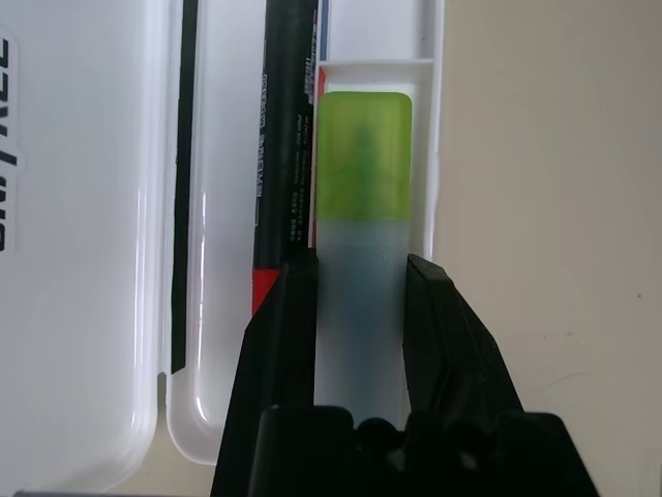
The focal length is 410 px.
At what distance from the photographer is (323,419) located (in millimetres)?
61

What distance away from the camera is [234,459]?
0.198ft

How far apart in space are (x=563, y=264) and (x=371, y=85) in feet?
0.28

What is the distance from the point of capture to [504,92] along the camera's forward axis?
0.13 metres

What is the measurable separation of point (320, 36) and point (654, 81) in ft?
0.35

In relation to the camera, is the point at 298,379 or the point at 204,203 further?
the point at 204,203

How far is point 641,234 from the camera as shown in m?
0.12

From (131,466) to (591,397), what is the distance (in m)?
0.15

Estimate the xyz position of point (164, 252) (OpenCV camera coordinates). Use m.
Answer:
(-0.057, 0.000, 0.141)

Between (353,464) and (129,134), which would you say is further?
(129,134)

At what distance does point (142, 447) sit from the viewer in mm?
134

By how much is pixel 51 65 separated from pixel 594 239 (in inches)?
6.60

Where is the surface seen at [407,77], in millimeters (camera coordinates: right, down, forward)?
(26, -58, 135)

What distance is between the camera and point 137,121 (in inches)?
5.29

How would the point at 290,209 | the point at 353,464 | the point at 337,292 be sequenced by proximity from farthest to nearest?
the point at 290,209, the point at 337,292, the point at 353,464

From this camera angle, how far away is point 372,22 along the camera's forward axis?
137 mm

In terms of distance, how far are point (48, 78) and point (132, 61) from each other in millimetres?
29

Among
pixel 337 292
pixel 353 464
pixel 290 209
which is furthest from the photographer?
pixel 290 209

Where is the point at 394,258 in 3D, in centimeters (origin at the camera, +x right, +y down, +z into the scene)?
(1.7, 0.2, 10.5)

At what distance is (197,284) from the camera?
146mm

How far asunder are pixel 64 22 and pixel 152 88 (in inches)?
1.16

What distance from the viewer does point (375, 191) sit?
0.10m
